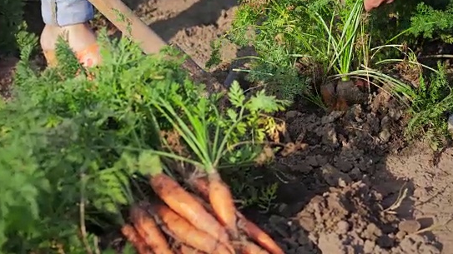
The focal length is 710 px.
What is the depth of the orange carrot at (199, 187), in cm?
172.4
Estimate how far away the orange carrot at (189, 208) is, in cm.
166.9
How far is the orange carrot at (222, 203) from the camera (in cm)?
165.7
